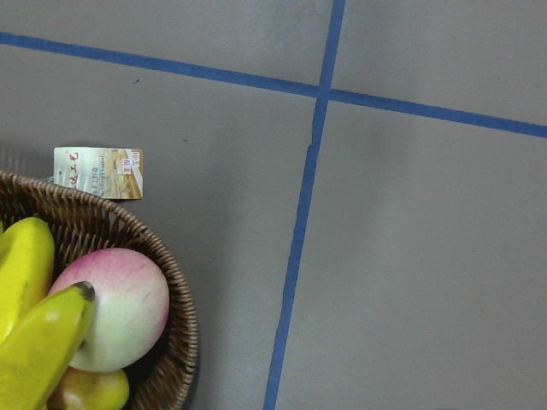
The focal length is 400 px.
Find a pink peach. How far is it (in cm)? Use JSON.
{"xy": [116, 303], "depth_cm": 25.3}
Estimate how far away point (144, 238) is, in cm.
29.2
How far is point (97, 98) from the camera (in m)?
0.34
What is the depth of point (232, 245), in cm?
33.8
